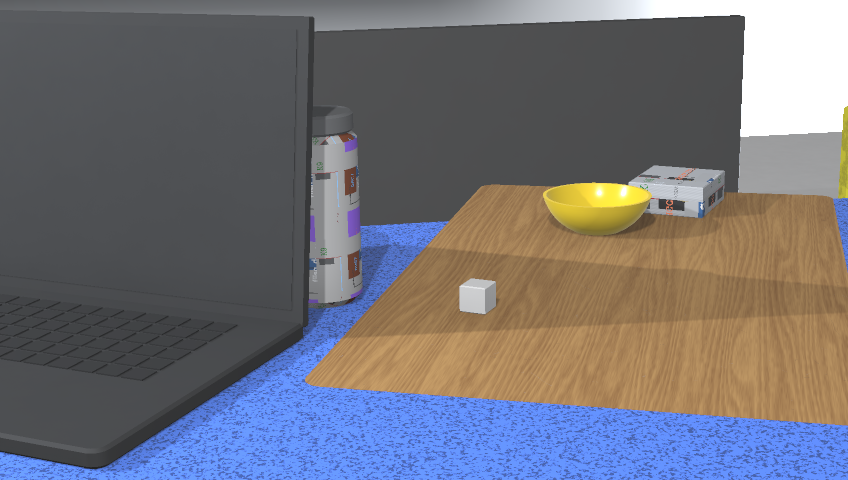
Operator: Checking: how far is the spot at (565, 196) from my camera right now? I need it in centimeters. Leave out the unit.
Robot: 120
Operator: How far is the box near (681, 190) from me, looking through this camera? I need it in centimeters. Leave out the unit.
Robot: 121
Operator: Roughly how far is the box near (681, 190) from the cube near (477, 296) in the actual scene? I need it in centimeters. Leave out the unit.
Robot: 34
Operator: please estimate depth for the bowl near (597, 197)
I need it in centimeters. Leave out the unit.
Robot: 121
